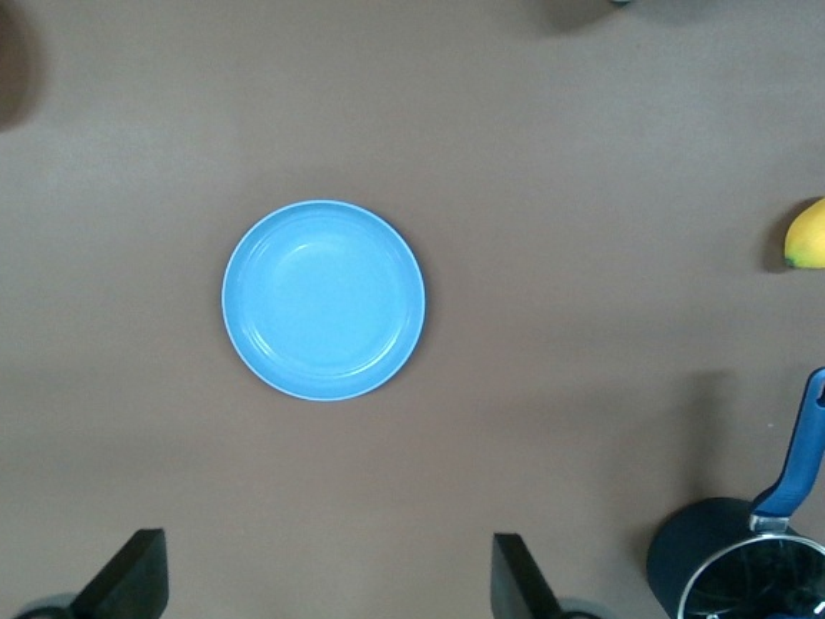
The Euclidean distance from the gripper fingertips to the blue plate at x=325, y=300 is 16.0 inches.
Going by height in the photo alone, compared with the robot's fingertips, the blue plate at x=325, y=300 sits higher.
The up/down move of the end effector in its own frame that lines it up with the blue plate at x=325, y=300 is 2.3 inches up.
